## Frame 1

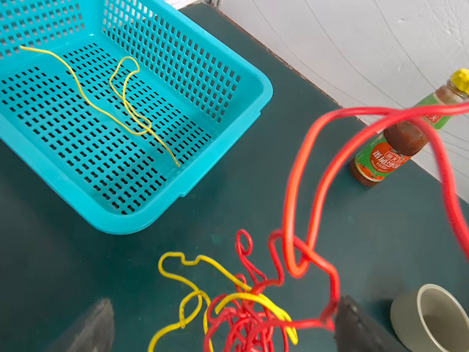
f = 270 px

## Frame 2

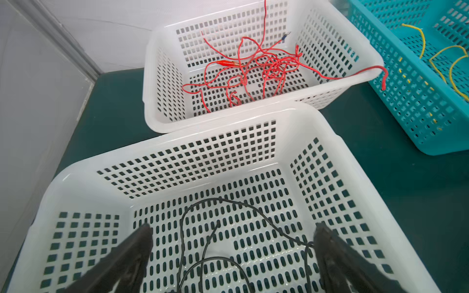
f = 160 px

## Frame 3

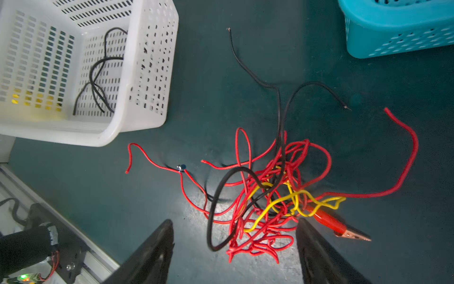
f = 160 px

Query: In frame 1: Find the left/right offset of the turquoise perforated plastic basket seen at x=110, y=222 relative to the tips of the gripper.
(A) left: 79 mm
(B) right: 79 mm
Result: (A)
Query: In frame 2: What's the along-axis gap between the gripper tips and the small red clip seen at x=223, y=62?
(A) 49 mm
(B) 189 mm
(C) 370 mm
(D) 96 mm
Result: (C)
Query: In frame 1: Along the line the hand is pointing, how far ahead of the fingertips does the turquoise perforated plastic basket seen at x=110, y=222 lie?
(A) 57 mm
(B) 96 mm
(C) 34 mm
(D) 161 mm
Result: (B)
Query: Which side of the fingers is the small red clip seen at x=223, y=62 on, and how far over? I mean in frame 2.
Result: left: 14 mm
